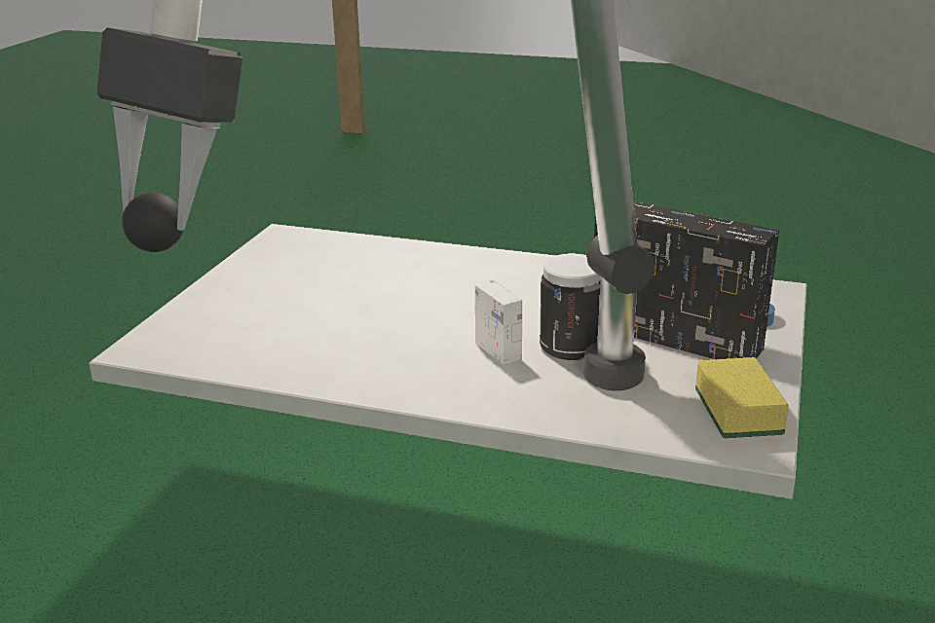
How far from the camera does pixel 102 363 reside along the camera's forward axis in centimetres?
130.8

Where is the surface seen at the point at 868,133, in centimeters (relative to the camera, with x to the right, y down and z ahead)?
(170.5, -75.6, 431.8)

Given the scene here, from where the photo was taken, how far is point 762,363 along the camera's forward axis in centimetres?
128.1

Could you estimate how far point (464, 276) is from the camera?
1529 mm

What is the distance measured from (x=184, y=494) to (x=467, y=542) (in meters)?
0.61

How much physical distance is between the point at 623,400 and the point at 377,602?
0.83 m

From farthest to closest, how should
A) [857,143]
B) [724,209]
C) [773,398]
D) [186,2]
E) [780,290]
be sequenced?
[857,143] > [724,209] > [780,290] > [773,398] > [186,2]

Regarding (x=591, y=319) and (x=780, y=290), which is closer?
(x=591, y=319)

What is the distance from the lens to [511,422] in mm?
1167

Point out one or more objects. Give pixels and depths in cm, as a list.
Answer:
- ball [151,222]: 93.8 cm
- box [499,321]: 126.8 cm

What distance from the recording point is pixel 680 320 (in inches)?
51.06

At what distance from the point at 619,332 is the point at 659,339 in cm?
14.0

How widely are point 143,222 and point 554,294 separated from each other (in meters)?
0.52

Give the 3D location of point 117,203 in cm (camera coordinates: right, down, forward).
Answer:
(-127.5, -39.2, 369.7)

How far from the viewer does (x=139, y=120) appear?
0.95 m

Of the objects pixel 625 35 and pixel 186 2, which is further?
pixel 625 35

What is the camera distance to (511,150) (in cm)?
419.1

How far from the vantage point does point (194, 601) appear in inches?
72.46
